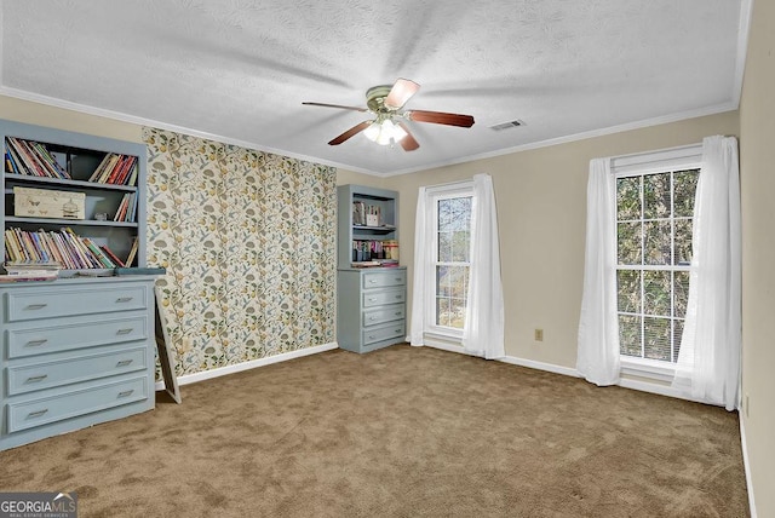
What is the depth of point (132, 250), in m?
3.223
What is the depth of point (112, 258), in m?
3.150
